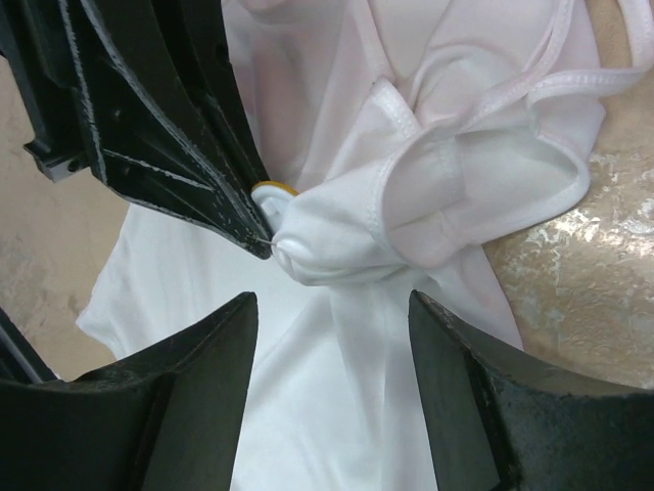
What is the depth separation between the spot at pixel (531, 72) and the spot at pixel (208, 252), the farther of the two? 4.3 inches.
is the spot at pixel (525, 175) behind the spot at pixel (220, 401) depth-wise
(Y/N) Y.
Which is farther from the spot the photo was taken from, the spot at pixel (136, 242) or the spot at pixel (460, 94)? The spot at pixel (136, 242).
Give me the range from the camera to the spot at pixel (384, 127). 6.3 inches.
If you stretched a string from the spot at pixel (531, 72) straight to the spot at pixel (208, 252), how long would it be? 7.9 inches.
